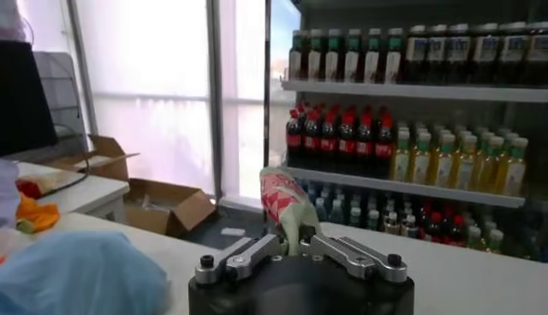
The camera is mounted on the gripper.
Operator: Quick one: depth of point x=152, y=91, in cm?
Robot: 203.6 centimetres.
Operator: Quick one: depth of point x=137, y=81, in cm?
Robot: 204.4 centimetres.
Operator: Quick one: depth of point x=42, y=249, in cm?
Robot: 35.9 centimetres.
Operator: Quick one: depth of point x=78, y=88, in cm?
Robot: 219.5 centimetres.
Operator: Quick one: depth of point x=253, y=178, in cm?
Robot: 202.2 centimetres.
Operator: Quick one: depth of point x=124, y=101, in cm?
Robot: 212.5 centimetres.
